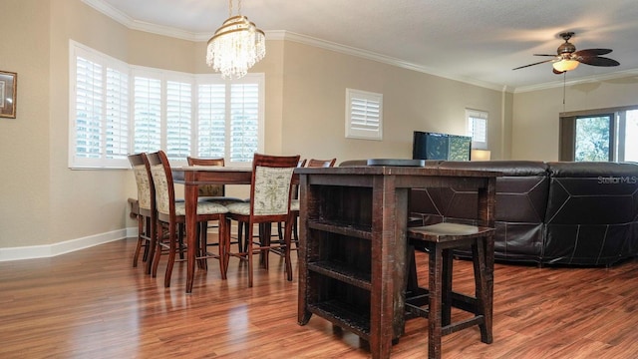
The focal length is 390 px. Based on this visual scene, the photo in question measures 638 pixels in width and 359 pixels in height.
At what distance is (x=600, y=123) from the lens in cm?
750

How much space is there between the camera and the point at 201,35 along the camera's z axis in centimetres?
532

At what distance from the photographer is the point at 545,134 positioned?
816cm

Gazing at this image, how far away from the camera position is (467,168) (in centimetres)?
342

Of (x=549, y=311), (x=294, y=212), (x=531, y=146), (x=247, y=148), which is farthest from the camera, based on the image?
(x=531, y=146)

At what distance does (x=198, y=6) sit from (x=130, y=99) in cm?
147

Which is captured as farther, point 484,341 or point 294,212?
point 294,212

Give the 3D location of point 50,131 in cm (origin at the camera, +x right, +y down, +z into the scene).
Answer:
(-260, -47, 382)

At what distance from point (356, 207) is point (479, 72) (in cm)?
638

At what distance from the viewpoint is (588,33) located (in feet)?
17.2

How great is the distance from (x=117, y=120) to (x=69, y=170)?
918 mm

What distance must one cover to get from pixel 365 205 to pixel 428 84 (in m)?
5.78

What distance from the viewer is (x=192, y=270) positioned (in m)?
2.73

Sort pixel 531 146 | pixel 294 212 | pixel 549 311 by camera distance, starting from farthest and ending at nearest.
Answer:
pixel 531 146
pixel 294 212
pixel 549 311

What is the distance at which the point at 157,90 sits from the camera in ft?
16.8

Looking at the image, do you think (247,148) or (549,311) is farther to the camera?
(247,148)

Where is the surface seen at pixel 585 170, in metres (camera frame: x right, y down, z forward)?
(2.29, -0.08, 3.38)

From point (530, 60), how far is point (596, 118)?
221 cm

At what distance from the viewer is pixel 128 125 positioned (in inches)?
193

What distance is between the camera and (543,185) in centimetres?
338

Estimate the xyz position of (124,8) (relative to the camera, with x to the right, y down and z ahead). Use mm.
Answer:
(-2250, -1974, 4547)

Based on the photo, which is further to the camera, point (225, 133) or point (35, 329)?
point (225, 133)

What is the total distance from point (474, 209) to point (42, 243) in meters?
4.09
